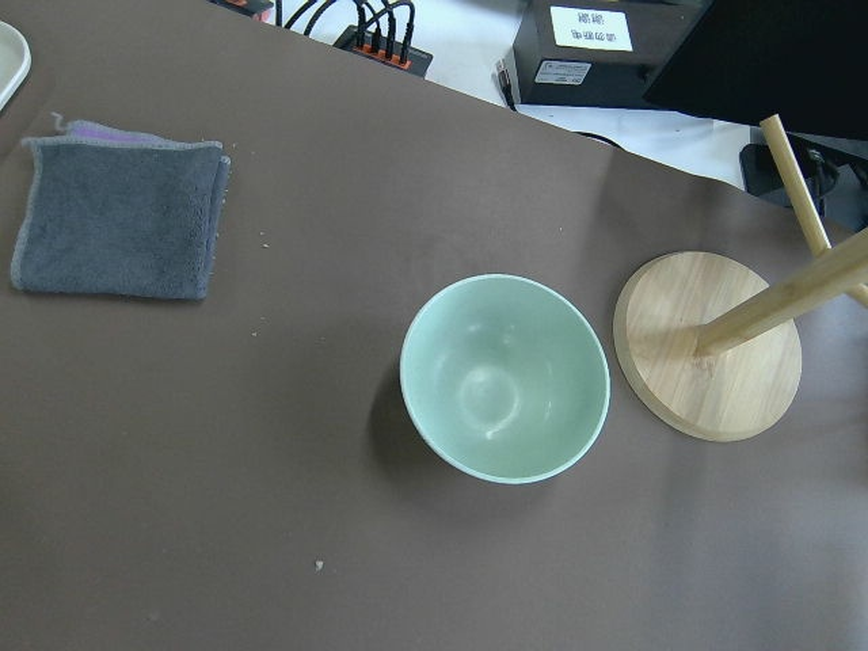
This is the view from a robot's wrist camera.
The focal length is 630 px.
Which direction, right or left, gets the grey cloth near (122, 217) over to the green bowl near (505, 369)?
Answer: right
The wooden stand near (707, 338) doesn't move. Which direction in the frame, up or down, does the grey cloth near (122, 217) have to travel to reach it?
Answer: down
If the wooden disc were picked up and set down at the green bowl near (505, 369), which way would it have moved across the image: left or right?
Answer: left
Which direction must the wooden stand near (707, 338) be moved, horizontally, to be centred in the photograph?
Answer: left
